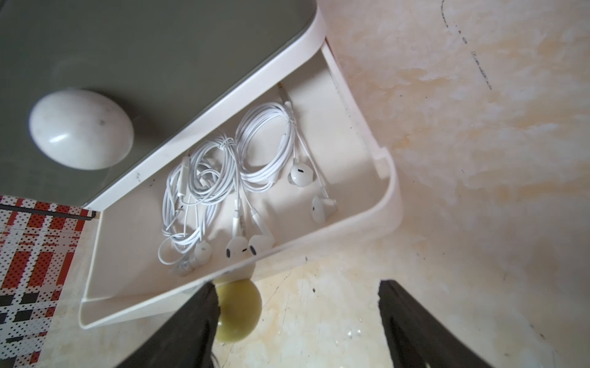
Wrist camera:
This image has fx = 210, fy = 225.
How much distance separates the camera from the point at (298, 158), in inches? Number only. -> 5.9
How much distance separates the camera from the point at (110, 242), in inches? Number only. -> 6.3
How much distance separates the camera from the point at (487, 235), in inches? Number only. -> 6.0
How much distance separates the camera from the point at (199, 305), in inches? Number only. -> 3.2
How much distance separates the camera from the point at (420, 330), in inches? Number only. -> 2.7
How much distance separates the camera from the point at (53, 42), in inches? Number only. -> 2.7
